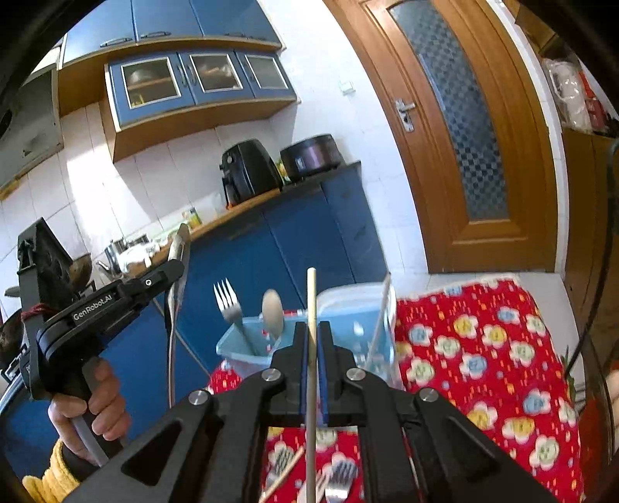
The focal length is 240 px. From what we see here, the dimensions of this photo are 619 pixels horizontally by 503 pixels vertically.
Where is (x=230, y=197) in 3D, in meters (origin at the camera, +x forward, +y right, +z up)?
(1.020, -0.370, 0.328)

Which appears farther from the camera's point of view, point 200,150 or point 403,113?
point 200,150

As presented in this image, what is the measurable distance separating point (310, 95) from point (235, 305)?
4.744 feet

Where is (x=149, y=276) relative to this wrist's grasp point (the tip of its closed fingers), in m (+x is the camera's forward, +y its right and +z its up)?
(0.035, -0.135, 0.030)

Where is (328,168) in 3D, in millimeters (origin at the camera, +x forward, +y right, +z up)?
(1170, 94, 528)

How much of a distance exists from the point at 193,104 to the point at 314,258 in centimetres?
90.1

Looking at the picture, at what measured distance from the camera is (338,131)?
4.117 feet

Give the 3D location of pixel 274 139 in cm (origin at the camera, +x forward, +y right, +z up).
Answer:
(149.8, -25.6, 91.7)

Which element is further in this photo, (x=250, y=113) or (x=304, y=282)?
(x=250, y=113)

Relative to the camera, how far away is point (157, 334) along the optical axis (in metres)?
0.547

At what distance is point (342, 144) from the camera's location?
128.9 cm

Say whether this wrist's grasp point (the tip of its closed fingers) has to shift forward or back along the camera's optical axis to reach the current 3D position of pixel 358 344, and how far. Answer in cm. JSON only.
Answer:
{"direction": "forward", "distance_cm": 11.5}

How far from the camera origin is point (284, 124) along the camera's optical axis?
4.653 feet

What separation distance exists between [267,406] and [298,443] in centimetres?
22.8

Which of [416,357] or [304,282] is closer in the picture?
[416,357]

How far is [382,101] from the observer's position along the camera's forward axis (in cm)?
98.1

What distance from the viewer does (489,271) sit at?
1.101 m

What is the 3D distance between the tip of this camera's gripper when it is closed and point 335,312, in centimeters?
11.3

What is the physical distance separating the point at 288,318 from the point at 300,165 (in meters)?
1.086

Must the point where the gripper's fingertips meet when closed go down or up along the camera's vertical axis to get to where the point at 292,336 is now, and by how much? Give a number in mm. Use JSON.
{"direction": "down", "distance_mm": 44}

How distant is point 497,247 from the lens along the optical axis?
1.011 metres

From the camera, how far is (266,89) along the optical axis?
3.440 ft

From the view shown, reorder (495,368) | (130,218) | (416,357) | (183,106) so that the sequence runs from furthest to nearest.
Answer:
1. (130,218)
2. (183,106)
3. (416,357)
4. (495,368)

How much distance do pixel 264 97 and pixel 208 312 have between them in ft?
3.741

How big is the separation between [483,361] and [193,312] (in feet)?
2.273

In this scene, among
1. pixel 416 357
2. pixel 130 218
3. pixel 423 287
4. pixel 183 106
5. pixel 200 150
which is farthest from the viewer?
pixel 423 287

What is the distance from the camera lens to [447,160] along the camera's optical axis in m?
0.973
